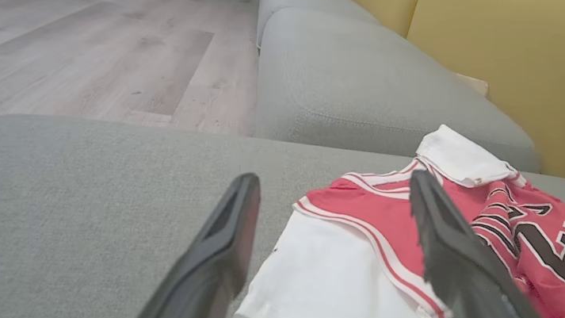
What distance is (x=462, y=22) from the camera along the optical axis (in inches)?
47.36

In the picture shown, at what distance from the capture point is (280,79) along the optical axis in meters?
0.826

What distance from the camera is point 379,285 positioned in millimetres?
264

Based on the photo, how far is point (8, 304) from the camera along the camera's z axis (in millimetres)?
232

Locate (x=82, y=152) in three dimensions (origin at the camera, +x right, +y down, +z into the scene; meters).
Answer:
(-0.186, -0.006, 0.385)

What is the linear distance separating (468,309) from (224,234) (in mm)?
51

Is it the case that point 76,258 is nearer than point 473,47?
Yes

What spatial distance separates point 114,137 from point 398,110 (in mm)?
491

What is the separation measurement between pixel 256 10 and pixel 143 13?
3.615 ft

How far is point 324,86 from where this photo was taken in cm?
74.5

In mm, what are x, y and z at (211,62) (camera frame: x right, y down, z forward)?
(-332, -458, 1870)

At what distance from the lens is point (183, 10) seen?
277.7 centimetres

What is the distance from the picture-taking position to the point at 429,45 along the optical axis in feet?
4.642

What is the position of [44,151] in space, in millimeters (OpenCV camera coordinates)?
(-218, -8, 381)

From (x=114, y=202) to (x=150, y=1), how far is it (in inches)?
113.98

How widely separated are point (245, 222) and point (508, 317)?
0.056 m

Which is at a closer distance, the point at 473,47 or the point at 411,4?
the point at 473,47

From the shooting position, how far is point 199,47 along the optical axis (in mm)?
2047

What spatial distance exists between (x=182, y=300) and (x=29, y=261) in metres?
0.239

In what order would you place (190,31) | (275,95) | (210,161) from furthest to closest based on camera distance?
(190,31) > (275,95) > (210,161)

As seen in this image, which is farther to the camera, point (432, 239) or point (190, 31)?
point (190, 31)

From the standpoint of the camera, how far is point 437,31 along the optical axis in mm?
1367

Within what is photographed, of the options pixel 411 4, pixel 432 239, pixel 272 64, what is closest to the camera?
pixel 432 239
